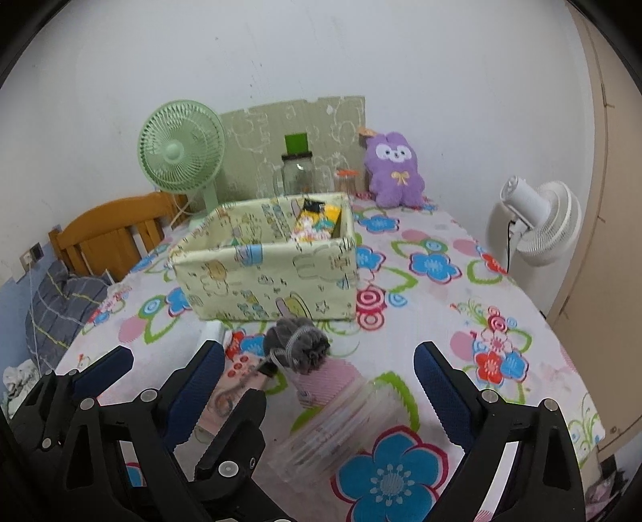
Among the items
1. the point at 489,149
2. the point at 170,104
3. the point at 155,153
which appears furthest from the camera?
the point at 489,149

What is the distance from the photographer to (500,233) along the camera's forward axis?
721 mm

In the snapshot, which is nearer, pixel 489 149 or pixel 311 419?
pixel 311 419

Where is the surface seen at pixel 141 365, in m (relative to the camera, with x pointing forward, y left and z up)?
(0.224, 0.211, -0.107)

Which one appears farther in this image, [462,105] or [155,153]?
[462,105]

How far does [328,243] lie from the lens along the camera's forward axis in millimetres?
212

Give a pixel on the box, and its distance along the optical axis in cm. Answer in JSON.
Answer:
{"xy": [266, 273], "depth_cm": 23.2}

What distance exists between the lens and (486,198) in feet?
2.163

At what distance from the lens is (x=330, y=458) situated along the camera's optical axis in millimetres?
136

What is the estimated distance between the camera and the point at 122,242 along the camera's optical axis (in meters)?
0.724

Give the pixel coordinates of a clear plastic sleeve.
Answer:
(341, 430)

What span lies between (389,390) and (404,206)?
0.468 m

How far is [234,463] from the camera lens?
0.204ft

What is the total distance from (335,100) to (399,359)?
62.6 cm

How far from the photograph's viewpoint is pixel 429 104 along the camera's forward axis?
51.7 cm

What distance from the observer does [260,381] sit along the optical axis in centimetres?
20.1

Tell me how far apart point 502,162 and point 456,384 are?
858 millimetres

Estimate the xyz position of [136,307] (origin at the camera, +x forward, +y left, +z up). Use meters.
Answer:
(0.318, 0.295, -0.052)

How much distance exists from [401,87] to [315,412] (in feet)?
2.400
